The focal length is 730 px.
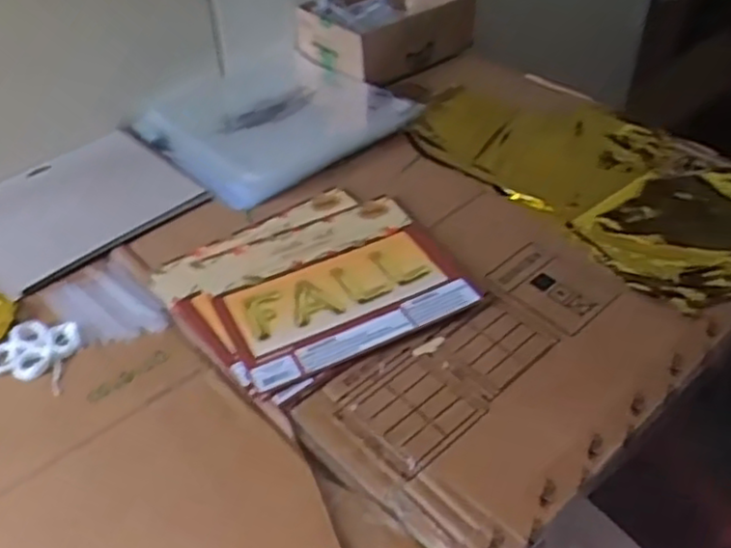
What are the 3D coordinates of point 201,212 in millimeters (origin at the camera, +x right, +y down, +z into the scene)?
(-160, -60, 710)

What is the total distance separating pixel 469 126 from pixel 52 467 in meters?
0.570

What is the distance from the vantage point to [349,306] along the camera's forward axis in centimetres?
59.9

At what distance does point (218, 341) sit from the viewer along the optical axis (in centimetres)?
57.3

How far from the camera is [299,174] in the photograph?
0.772 m

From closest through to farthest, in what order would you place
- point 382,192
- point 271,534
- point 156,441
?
point 271,534 → point 156,441 → point 382,192

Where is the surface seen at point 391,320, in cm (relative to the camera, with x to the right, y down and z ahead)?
(2.1, 3.8, 58.9)

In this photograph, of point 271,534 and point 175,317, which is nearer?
point 271,534

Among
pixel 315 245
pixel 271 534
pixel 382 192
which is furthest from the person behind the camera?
pixel 382 192

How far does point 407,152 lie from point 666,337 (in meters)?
0.343

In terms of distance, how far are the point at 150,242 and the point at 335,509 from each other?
31.7 cm

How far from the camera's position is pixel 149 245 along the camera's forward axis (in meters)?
0.663

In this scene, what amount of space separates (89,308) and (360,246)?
23.8 cm

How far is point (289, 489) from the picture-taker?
477 millimetres

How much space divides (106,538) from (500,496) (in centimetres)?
25.2

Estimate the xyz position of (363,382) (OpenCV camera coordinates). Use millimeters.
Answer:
(-1, 82, 551)

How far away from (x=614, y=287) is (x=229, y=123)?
0.489 meters

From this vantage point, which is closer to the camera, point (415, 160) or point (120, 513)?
point (120, 513)

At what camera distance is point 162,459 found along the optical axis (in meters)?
0.487

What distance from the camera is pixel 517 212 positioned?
2.357 feet

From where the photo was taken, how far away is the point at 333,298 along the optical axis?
0.607m

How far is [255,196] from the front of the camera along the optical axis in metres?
0.732

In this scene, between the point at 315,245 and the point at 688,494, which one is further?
the point at 688,494
